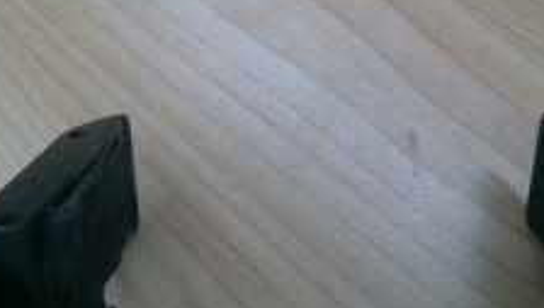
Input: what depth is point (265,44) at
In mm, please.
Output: 121 mm
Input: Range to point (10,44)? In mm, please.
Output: 123 mm
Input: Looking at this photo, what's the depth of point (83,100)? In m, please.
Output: 0.116 m
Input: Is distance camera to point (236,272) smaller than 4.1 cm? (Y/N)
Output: N
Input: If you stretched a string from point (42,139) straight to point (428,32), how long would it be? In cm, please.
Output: 9.0 cm
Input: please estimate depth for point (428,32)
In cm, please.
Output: 12.2 cm
